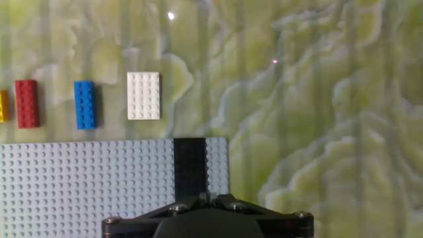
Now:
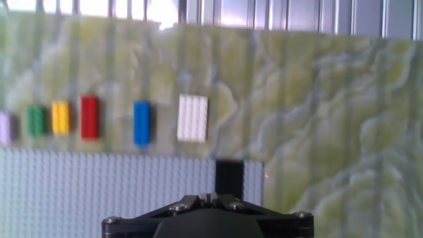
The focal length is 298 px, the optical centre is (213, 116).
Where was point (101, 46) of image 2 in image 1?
[35, 25]
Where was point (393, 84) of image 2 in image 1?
[365, 40]
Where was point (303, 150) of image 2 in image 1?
[271, 121]
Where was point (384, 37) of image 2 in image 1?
out of view
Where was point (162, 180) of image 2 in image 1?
[116, 168]
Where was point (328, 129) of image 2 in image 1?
[297, 95]
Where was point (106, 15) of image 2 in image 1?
out of view
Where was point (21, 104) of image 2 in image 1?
out of view
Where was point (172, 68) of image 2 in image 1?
[116, 42]
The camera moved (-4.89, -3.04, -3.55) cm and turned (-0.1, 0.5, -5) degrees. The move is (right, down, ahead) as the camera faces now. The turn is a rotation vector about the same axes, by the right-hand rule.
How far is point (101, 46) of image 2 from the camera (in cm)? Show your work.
In image 1: (35, 25)
Lens distortion: small
Corrected for the turn = (35, 25) rotated by (0.1, -0.5, 5) degrees = (40, 9)
Shift in x = 40 - 101 = -61 px
Pixels from centre = 40 - 213 = -173 px
Depth = (focal length * move right - pixels from centre * move ahead) / shift = (298 * (-4.89) - (-173) * (-3.55)) / (-61) = (-1457.22 - 614.15) / (-61) = -2071.37 / (-61) = 34.0 cm
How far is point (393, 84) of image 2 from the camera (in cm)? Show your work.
In image 1: (365, 40)
Lens distortion: small
Corrected for the turn = (365, 40) rotated by (0.1, -0.5, 5) degrees = (368, 53)
Shift in y = 53 - 84 = -31 px
Pixels from centre = 53 - 116 = -63 px
Depth = (focal length * move down - pixels from centre * move ahead) / shift = (298 * (-3.04) - (-63) * (-3.55)) / (-31) = (-905.92 - 223.65) / (-31) = -1129.57 / (-31) = 36.4 cm
